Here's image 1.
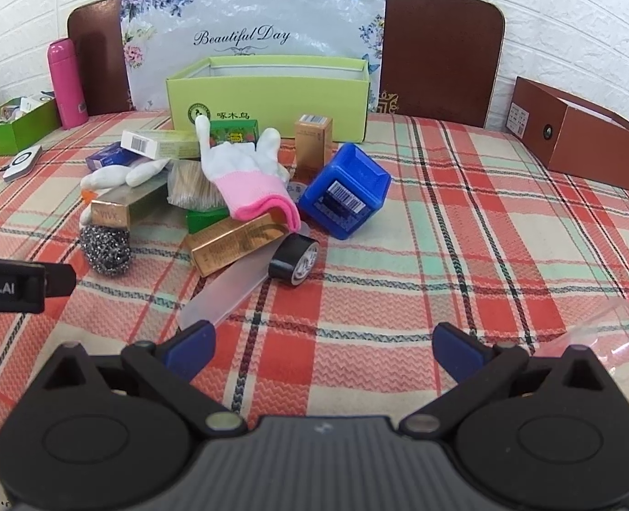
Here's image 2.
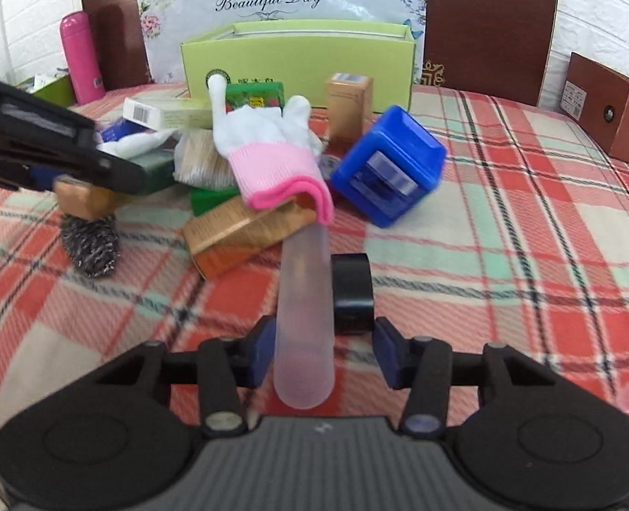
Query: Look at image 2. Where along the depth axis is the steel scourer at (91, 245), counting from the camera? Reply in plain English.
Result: It's 17.8 centimeters away.
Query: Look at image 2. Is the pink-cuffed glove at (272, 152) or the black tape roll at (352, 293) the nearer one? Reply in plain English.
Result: The black tape roll is the nearer one.
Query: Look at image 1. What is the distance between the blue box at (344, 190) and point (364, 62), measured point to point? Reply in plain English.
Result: roughly 34.6 centimeters
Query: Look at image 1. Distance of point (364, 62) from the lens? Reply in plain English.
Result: Close to 48.1 centimeters.
